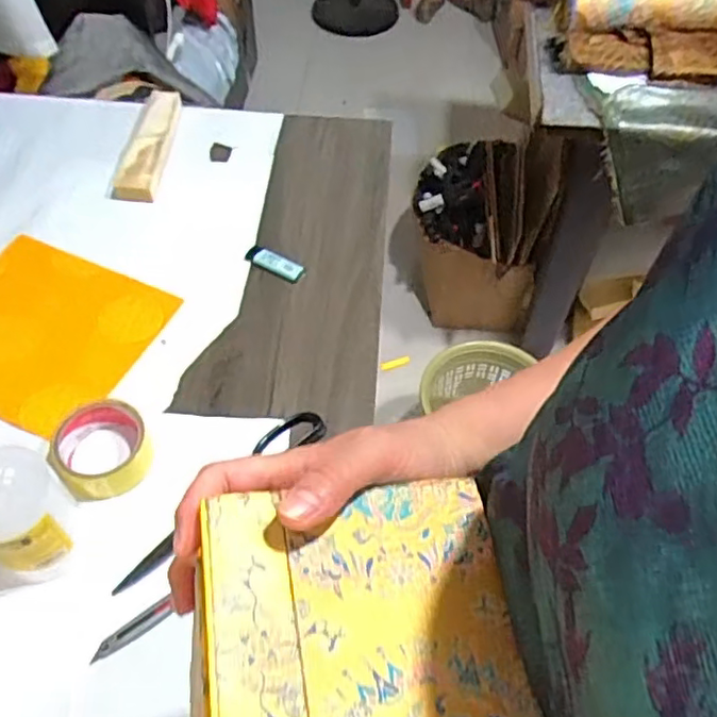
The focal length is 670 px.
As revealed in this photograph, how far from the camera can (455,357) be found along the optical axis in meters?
1.326

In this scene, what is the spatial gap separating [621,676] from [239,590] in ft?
0.487

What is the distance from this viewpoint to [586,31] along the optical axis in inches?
44.74

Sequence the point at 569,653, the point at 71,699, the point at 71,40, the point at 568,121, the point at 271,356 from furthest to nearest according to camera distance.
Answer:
the point at 71,40
the point at 568,121
the point at 271,356
the point at 71,699
the point at 569,653

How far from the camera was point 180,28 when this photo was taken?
1572mm

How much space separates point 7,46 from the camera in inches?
46.01

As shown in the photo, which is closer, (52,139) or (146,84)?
(52,139)

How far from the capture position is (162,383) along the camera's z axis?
2.382 ft

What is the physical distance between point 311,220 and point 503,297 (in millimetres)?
853

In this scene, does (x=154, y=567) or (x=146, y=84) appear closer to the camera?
(x=154, y=567)

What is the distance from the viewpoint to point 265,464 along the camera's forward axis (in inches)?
12.64

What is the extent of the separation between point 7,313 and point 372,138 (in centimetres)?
54.6

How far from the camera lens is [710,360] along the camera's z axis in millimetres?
167

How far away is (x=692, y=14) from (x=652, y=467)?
1271 mm

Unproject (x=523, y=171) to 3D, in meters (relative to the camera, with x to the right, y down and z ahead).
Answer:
(0.337, -0.381, 1.357)

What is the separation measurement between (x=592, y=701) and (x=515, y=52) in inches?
110.08

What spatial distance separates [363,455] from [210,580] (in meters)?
0.080

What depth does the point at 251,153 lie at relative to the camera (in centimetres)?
107.2

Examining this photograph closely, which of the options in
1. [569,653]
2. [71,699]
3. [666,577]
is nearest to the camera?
[666,577]

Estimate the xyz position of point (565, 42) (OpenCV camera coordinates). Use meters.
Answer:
(0.342, -0.522, 1.098)

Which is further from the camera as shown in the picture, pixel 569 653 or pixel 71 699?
pixel 71 699

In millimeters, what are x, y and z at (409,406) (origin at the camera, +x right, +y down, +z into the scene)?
(118, 113, 1555)

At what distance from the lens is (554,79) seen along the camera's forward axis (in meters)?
1.073
